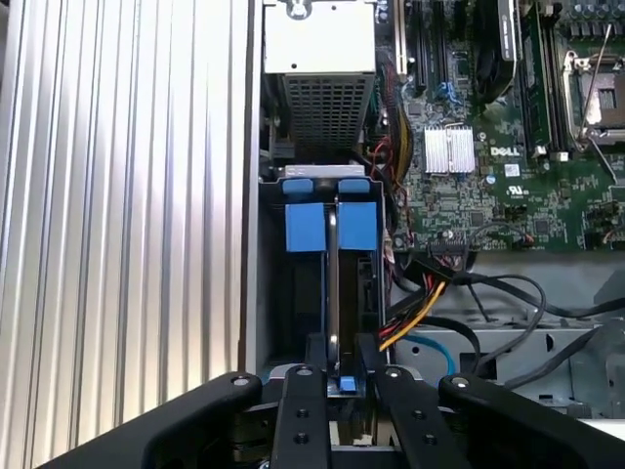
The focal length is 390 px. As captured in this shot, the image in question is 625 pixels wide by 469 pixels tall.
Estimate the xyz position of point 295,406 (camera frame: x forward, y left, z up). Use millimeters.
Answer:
(94, 4, -41)

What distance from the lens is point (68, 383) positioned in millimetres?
357

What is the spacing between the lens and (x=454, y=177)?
1.164 feet

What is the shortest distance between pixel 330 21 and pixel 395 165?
0.115m

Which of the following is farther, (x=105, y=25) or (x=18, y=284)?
(x=105, y=25)

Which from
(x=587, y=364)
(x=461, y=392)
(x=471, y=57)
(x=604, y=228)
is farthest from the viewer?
(x=471, y=57)

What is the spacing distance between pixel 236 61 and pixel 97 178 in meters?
0.188

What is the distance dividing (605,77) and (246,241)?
0.387 meters

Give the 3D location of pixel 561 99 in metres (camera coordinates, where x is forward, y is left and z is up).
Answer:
(0.362, -0.235, 0.133)

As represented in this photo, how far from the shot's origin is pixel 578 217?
0.349m

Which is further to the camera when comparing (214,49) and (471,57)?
(214,49)

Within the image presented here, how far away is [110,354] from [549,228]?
0.423m

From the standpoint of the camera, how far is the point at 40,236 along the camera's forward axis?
14.88 inches

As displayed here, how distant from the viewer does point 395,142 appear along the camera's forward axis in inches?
11.45

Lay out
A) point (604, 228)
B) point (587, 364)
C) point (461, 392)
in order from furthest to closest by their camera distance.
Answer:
point (604, 228) > point (587, 364) > point (461, 392)

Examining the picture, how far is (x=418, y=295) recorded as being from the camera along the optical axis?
0.687ft

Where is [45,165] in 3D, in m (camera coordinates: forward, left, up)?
(0.388, 0.273, 0.075)

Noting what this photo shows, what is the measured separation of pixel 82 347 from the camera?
36.4 centimetres

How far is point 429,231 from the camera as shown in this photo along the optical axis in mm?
348

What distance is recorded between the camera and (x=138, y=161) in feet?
1.278

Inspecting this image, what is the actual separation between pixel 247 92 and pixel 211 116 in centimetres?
20.6

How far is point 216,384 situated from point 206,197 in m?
0.300

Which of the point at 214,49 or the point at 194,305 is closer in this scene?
the point at 194,305
